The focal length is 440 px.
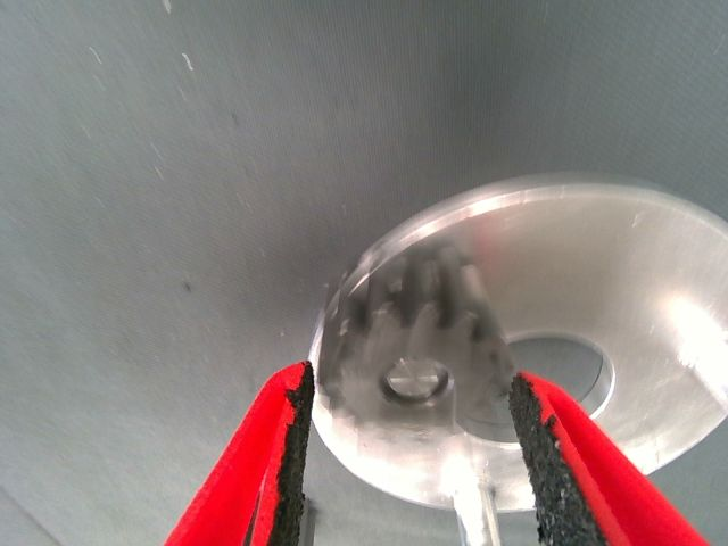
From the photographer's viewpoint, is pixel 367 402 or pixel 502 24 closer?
pixel 502 24

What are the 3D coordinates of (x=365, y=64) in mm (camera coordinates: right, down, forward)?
(-1, -43, 89)

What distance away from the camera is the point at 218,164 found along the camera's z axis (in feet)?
0.328

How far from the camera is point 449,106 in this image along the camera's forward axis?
0.093m

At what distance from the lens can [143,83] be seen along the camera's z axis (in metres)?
0.090

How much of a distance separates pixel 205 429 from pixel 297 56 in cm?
12.5

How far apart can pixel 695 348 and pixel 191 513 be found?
0.438 feet

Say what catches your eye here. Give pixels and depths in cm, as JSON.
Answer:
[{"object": "disc", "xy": [638, 262], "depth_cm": 10.8}, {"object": "gear", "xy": [420, 329], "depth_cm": 11.5}, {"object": "thin silver peg", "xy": [478, 518], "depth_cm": 14.8}]

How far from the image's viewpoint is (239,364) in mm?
136

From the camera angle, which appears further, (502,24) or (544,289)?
(544,289)

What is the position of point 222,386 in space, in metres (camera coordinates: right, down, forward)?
(-0.048, 0.035, 0.141)

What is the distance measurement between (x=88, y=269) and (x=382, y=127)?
8.5 centimetres

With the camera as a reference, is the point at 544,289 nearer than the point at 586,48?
No

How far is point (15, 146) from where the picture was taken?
97mm

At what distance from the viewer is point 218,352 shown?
13.3cm

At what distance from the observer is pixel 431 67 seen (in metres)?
0.089

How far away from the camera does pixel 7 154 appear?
0.098 meters
